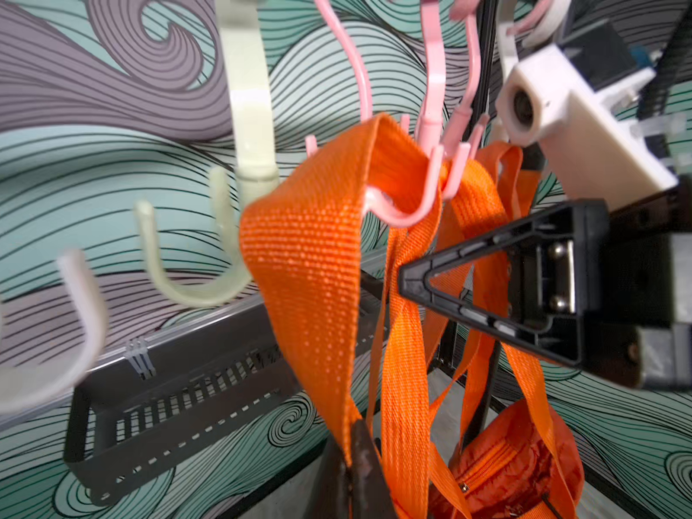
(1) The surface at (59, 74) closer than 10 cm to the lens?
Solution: no
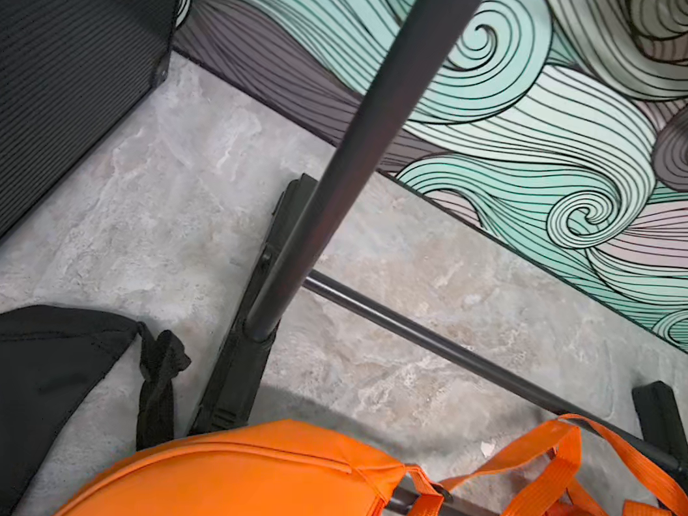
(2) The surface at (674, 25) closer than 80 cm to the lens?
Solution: yes
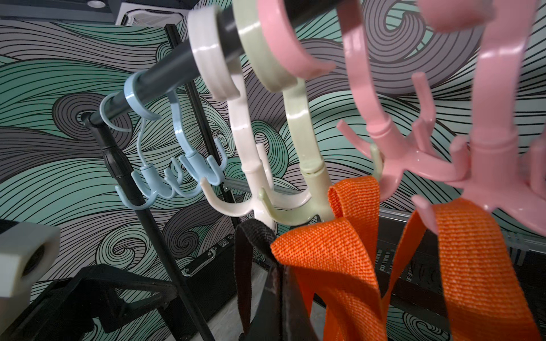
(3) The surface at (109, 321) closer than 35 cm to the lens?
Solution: yes
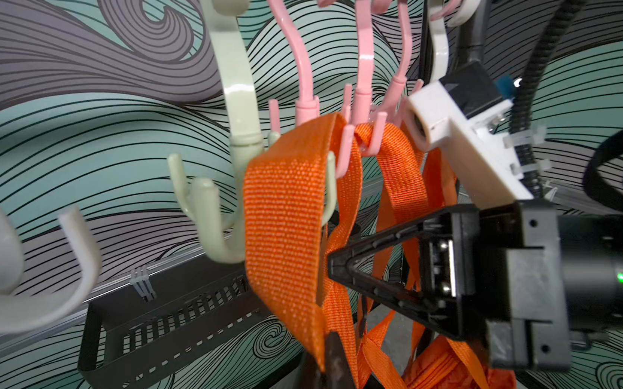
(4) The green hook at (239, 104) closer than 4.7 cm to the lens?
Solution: no
